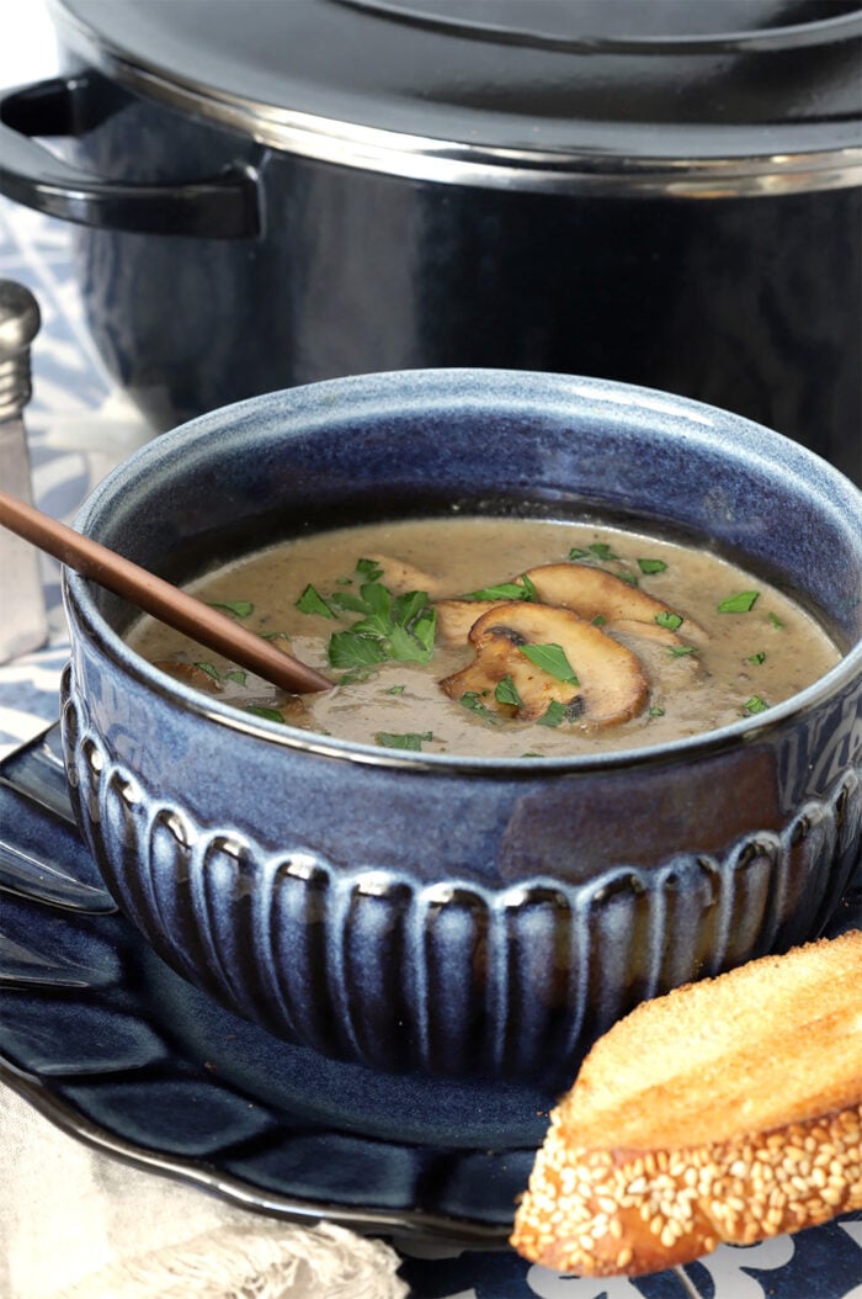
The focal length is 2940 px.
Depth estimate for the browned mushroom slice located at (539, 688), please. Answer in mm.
522 mm.
